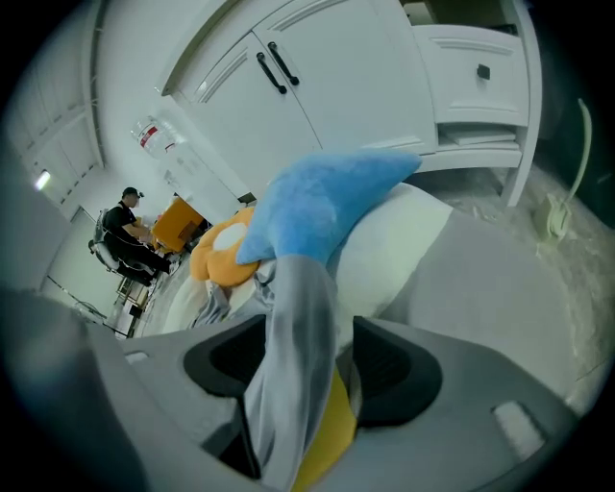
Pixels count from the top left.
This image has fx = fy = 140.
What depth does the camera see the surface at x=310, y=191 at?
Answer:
17.7 centimetres
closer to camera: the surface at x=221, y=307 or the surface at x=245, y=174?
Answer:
the surface at x=221, y=307
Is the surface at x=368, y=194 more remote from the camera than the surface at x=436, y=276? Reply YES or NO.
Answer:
YES
